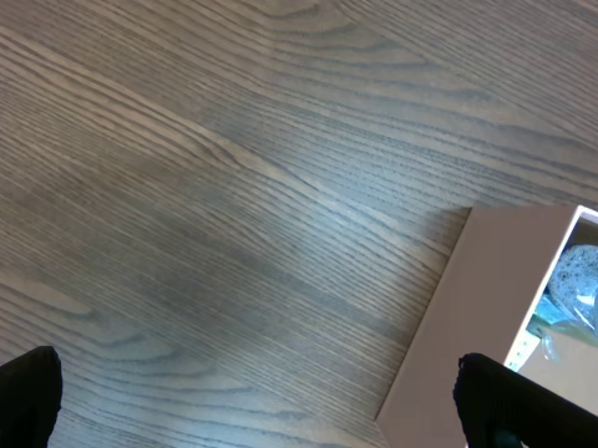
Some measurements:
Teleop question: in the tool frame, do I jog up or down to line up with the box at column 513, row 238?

Down.

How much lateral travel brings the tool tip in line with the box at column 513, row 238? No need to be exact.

16 cm to the right.

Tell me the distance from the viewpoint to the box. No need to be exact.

25 cm.

